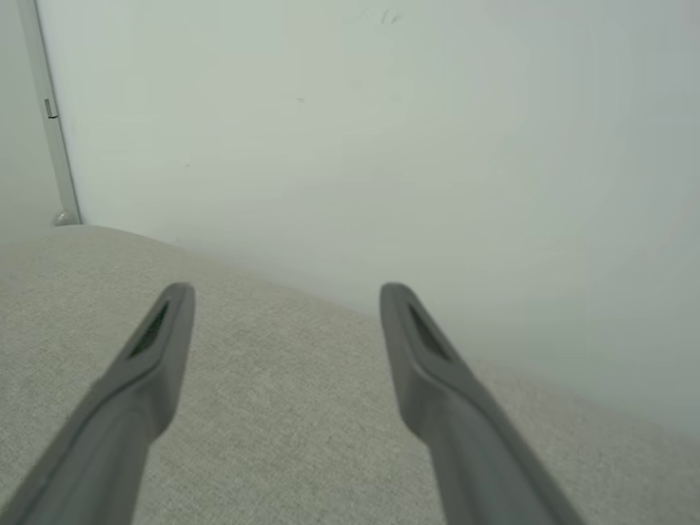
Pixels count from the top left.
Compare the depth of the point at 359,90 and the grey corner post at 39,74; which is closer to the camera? The point at 359,90.
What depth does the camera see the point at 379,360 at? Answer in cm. 37.6cm.
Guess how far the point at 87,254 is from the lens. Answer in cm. 49.3cm.
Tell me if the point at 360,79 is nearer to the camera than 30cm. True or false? False.
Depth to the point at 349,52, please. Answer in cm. 53.6cm.
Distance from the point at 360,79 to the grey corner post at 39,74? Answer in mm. 650mm.
